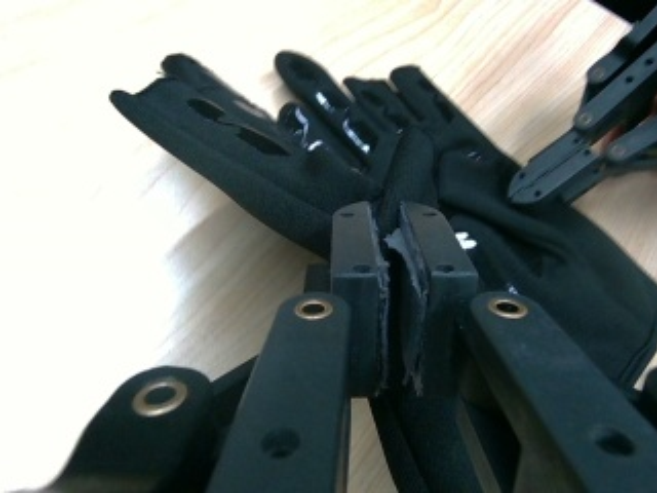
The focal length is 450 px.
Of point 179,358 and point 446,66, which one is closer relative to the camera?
point 179,358

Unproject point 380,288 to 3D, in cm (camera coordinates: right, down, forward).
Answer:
(1.0, 0.8, 8.6)

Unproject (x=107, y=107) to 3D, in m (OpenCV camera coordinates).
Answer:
(-0.106, -0.067, 0.219)

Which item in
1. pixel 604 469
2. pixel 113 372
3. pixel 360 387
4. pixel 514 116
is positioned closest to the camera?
pixel 604 469

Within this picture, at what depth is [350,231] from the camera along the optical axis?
102 mm

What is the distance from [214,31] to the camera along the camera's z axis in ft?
0.878

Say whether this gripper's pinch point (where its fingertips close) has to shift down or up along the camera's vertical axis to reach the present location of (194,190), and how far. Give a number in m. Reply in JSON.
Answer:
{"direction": "up", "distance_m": 0.032}

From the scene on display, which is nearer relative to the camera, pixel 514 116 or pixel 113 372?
pixel 113 372

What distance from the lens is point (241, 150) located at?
161 mm

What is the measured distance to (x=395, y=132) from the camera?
240 millimetres

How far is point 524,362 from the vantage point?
6.1 cm

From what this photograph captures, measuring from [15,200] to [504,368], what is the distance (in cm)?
19.6

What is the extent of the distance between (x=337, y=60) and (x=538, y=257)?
170 millimetres

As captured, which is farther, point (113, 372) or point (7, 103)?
point (7, 103)

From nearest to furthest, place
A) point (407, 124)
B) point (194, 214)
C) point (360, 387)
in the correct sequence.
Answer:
point (360, 387)
point (194, 214)
point (407, 124)

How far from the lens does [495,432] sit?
6.8 centimetres

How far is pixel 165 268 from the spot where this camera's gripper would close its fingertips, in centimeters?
10.6

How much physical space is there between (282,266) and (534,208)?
0.133 m

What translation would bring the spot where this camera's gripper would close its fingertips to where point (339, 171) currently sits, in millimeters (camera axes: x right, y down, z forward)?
(-12, -34, 53)

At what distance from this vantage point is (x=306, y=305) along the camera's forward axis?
0.079 meters

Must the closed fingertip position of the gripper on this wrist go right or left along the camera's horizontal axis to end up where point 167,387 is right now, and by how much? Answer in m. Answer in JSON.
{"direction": "left", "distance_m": 0.039}

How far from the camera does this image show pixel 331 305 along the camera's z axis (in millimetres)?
79

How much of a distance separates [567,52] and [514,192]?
212mm

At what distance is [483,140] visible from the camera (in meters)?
0.252

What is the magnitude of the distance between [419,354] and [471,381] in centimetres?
1.5

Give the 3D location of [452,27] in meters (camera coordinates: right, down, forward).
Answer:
(0.095, -0.167, 0.333)

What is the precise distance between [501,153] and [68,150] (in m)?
0.220
